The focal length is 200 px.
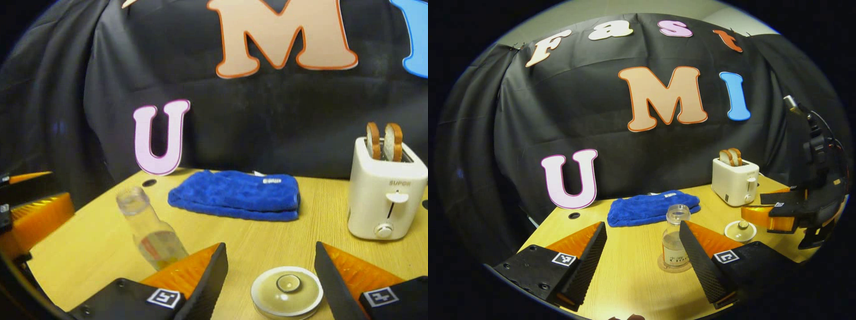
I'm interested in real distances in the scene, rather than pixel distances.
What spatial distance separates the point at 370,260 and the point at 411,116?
1.362 feet

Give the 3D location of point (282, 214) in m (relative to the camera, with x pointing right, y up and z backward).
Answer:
(0.139, -0.133, -0.385)

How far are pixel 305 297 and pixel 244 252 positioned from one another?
0.171 metres

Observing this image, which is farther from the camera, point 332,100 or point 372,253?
point 332,100

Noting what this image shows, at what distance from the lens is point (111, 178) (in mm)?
768

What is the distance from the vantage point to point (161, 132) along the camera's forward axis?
0.726 meters

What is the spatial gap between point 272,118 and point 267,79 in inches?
4.99

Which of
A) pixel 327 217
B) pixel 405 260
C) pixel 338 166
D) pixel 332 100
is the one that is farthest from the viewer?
pixel 338 166

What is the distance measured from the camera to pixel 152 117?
711 mm

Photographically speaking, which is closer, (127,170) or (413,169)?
(413,169)

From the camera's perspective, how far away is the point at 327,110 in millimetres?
442

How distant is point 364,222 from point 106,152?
2.758 ft

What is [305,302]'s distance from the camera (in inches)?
6.12

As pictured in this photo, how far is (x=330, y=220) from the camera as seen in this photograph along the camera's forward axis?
34.7cm

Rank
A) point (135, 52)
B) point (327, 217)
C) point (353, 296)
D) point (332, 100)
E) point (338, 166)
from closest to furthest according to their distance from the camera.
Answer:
point (353, 296) → point (327, 217) → point (332, 100) → point (338, 166) → point (135, 52)

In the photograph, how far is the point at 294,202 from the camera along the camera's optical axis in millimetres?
377

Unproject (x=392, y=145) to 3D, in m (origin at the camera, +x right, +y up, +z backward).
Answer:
(0.326, 0.034, -0.259)

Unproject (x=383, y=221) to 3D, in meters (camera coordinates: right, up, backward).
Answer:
(0.268, -0.120, -0.221)

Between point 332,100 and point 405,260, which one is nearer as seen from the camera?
point 405,260

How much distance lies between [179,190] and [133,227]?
0.314m

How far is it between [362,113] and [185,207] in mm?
535

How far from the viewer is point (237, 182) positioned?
53.0 centimetres

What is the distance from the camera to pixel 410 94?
283 mm
